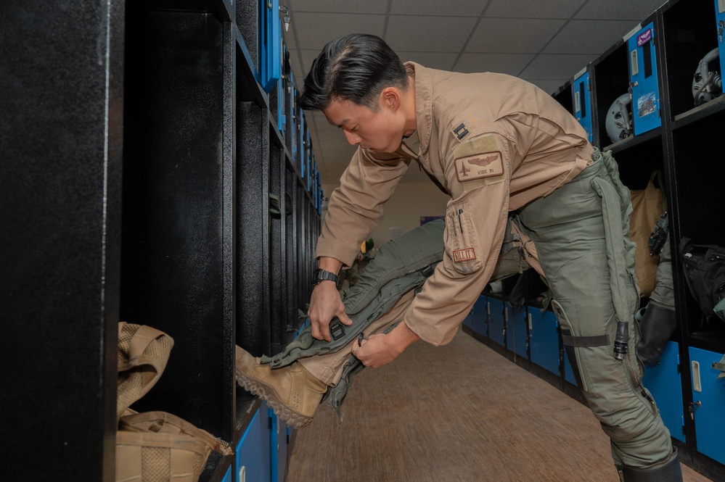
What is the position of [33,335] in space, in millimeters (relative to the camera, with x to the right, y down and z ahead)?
(-264, 76, 349)

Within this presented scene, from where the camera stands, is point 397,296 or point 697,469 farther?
point 697,469

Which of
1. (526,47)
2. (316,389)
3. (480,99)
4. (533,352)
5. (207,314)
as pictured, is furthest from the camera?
(526,47)

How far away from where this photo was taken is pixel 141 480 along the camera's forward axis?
0.44 meters

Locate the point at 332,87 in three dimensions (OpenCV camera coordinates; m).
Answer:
(-0.07, -0.35, 1.00)

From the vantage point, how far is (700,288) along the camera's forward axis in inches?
64.7

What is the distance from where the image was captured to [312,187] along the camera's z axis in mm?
3797

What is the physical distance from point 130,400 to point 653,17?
2333 millimetres

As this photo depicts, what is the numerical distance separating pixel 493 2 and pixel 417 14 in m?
0.54

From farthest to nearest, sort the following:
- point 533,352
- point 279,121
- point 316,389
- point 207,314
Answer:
point 533,352 → point 279,121 → point 316,389 → point 207,314

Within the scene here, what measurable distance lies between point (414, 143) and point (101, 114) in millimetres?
858

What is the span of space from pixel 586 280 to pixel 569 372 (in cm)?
168

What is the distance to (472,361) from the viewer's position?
3.46m

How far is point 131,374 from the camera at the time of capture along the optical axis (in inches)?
19.6

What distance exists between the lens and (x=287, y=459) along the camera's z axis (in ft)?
5.24

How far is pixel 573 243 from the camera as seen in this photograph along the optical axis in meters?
1.12

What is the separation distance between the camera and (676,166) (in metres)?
1.77

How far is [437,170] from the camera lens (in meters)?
1.11

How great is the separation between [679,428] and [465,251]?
156 centimetres

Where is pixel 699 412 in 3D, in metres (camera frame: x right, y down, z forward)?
(1.28, 0.65, 1.65)

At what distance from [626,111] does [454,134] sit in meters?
1.71

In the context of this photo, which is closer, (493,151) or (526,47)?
(493,151)
